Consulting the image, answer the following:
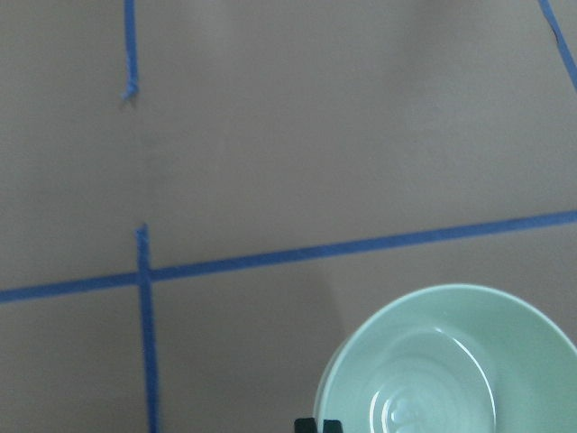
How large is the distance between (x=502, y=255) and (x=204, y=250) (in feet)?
0.753

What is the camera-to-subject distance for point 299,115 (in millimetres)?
356

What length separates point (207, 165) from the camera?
34.1cm

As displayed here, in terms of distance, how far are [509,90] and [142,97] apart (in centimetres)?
31.8

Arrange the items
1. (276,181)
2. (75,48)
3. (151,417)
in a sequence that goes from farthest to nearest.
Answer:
(75,48) → (276,181) → (151,417)

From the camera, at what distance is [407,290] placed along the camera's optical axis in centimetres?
31.5

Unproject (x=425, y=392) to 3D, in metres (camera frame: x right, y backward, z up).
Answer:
(0.077, -0.234, -0.097)

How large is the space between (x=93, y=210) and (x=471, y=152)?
30.9 centimetres

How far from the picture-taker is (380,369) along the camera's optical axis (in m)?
0.235

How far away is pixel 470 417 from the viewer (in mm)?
231

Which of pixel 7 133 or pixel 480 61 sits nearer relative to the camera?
pixel 7 133

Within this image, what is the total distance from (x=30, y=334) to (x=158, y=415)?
111 mm

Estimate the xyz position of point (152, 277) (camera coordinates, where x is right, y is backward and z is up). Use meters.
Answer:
(-0.102, -0.315, -0.044)

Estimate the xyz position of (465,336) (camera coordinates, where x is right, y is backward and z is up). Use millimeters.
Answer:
(96, -227, -64)

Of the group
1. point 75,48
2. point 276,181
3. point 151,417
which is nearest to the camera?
point 151,417

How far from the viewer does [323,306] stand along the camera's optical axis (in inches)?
12.21

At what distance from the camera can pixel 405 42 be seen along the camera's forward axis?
37.8 cm

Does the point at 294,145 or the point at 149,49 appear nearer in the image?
the point at 294,145

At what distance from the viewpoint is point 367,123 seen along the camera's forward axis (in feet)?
1.162

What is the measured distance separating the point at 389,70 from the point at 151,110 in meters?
0.210

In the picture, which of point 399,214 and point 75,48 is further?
point 75,48

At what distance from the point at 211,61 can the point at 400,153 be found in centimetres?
18.3

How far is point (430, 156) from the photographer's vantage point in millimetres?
346
